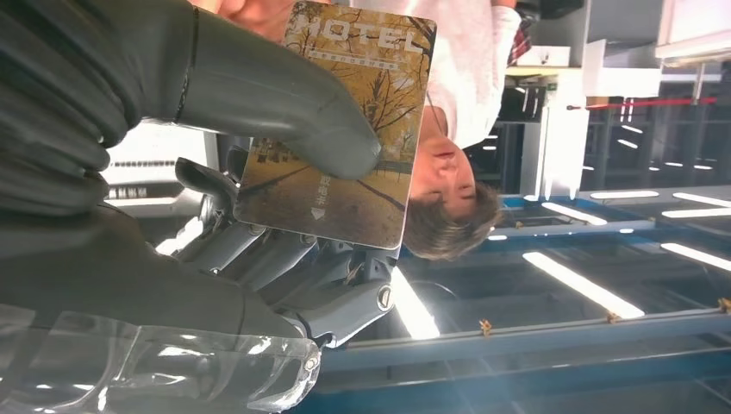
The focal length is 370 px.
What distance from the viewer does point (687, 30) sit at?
0.619 metres

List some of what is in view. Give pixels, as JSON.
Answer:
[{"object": "room key card", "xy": [395, 103]}]
